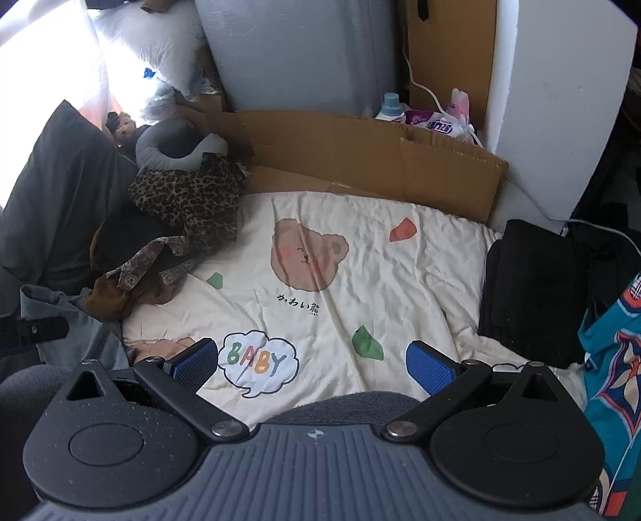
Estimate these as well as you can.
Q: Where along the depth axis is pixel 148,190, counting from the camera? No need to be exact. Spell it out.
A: Sixty-nine centimetres.
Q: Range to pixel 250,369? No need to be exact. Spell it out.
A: Fifty-seven centimetres.
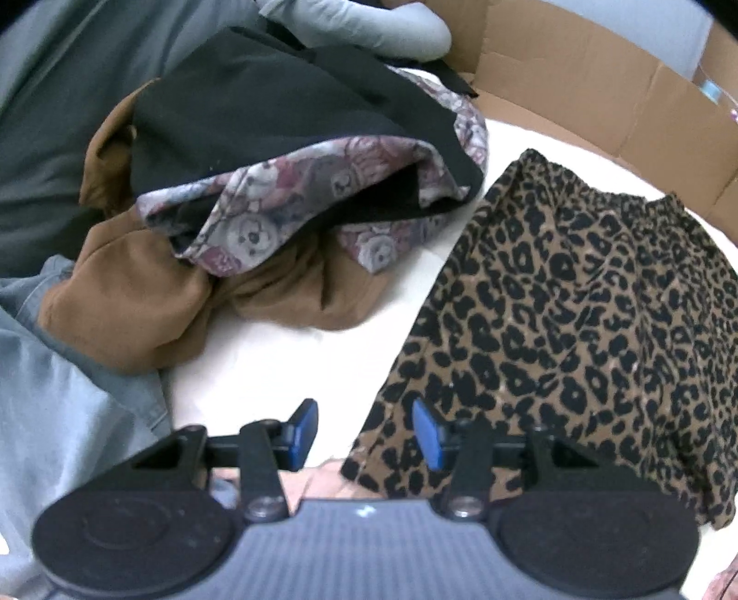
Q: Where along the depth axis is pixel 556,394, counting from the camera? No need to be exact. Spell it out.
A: Twenty-one centimetres.
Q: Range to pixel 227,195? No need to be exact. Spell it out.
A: Sixteen centimetres.
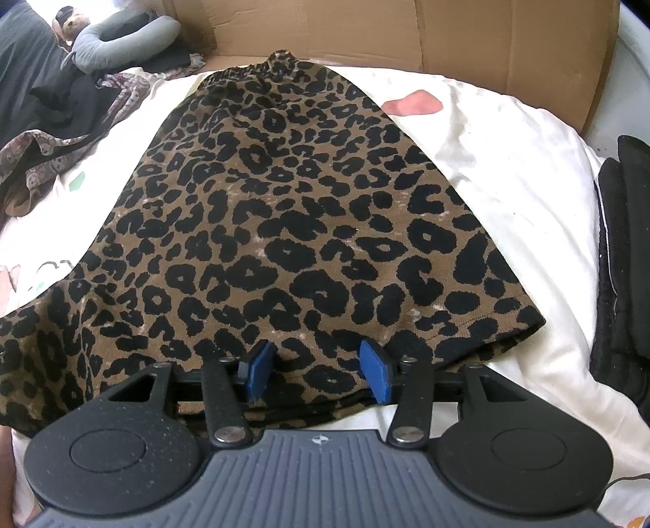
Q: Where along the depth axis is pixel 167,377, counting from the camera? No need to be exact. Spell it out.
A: Seven centimetres.
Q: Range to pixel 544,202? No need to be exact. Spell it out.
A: Eighteen centimetres.
